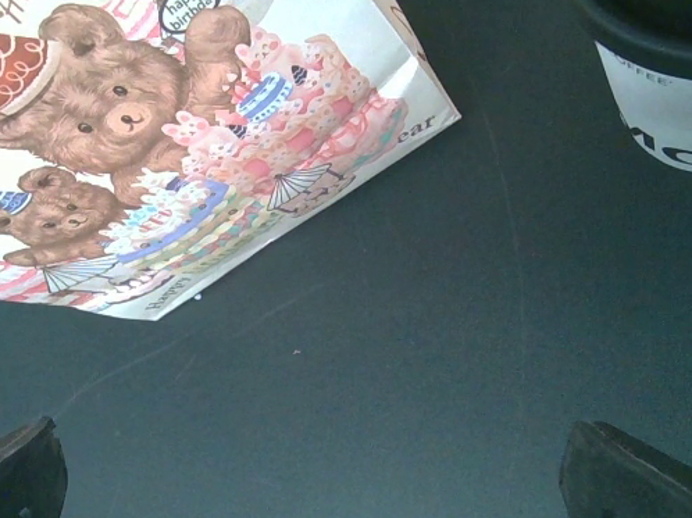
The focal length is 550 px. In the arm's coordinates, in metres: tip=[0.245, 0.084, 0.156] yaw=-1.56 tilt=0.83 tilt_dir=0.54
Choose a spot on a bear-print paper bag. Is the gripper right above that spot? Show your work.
Bear-print paper bag: at (136, 109)
Where the gripper would land: (493, 418)
Gap right in the image ~ -0.073 m
Gap up in the image ~ 0.097 m
Image right, in the arm's axes = (cos(yaw), sin(yaw)) = (cos(-1.56), sin(-1.56)) = (0.011, -1.000)
Image up, in the arm's axes = (-sin(yaw), cos(yaw)) = (1.000, 0.011)
Move = gap right * image right + gap up * image up = -0.073 * (0.011, -1.000) + 0.097 * (1.000, 0.011) = (0.096, 0.074) m
Goal = tip + move = (0.245, 0.084) + (0.096, 0.074) = (0.341, 0.158) m
Length of the move = sqrt(0.096**2 + 0.074**2) = 0.121 m
Lined up (within 0.02 m)? 0.121 >= 0.02, so no
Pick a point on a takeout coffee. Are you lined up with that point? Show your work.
Takeout coffee: at (670, 52)
Where the gripper would land: (493, 418)
Gap right in the image ~ 0.067 m
Gap up in the image ~ 0.081 m
Image right, in the arm's axes = (cos(yaw), sin(yaw)) = (cos(-1.56), sin(-1.56)) = (0.011, -1.000)
Image up, in the arm's axes = (-sin(yaw), cos(yaw)) = (1.000, 0.011)
Move = gap right * image right + gap up * image up = 0.067 * (0.011, -1.000) + 0.081 * (1.000, 0.011) = (0.082, -0.066) m
Goal = tip + move = (0.245, 0.084) + (0.082, -0.066) = (0.327, 0.018) m
Length of the move = sqrt(0.082**2 + (-0.066)**2) = 0.105 m
Lined up (within 0.02 m)? 0.105 >= 0.02, so no
